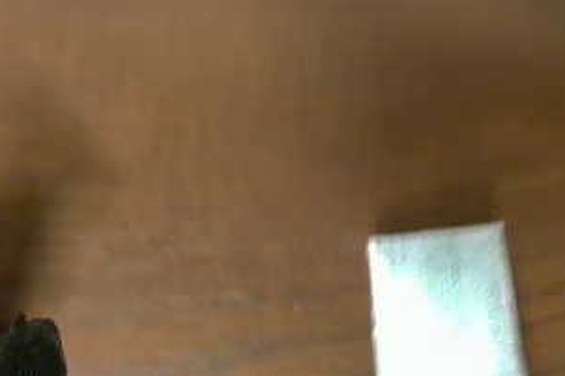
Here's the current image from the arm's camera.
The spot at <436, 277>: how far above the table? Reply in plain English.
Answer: The spot at <436, 277> is 2.0 centimetres above the table.
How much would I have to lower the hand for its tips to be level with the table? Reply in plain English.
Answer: The tool tip's height over the table is 14.4 centimetres.
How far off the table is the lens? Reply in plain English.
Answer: The camera is 24.5 centimetres above the table.
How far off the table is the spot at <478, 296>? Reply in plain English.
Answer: The spot at <478, 296> is 1.9 centimetres above the table.
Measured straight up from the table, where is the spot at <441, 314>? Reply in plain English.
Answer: Relative to the table, the height of the spot at <441, 314> is 2.0 centimetres.
